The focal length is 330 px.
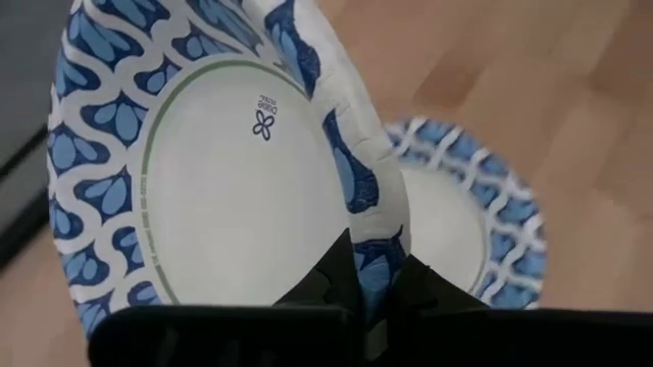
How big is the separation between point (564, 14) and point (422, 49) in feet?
0.54

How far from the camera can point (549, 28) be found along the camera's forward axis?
0.37m

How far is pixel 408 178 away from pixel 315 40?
0.760 feet

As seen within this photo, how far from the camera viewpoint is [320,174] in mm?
139

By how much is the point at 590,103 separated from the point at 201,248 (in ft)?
1.26

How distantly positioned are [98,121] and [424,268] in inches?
6.60

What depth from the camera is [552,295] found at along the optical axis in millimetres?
278

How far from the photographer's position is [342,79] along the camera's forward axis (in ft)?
0.25

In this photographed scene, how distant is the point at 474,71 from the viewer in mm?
360

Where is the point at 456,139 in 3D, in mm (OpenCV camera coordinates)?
(103, -39, 268)

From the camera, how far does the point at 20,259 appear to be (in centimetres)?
33.9

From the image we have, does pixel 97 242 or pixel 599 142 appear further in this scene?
pixel 599 142

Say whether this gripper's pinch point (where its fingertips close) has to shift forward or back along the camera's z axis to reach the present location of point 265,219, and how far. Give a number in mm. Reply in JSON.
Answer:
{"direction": "forward", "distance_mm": 49}

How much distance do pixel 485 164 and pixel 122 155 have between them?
0.816ft

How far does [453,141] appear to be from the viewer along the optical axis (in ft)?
0.89

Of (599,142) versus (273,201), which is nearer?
(273,201)

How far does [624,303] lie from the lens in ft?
0.89

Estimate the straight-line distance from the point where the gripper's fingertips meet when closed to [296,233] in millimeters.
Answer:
47

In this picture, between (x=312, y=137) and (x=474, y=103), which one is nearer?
(x=312, y=137)

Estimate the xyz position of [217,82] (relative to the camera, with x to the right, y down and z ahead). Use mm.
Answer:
(-54, -51, 159)

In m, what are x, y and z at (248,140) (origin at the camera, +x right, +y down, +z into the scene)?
(-0.039, -0.022, 0.159)

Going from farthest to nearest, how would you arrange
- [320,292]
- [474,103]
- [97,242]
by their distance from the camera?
1. [474,103]
2. [97,242]
3. [320,292]

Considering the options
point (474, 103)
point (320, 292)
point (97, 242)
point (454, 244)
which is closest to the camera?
point (320, 292)

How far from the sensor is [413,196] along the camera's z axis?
293 mm

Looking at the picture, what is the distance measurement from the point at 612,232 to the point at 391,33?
30.2cm

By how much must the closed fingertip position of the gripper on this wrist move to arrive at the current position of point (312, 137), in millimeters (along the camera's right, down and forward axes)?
(-17, -40, 30)

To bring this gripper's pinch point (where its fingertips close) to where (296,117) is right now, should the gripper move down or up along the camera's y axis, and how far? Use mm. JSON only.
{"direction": "up", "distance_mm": 49}
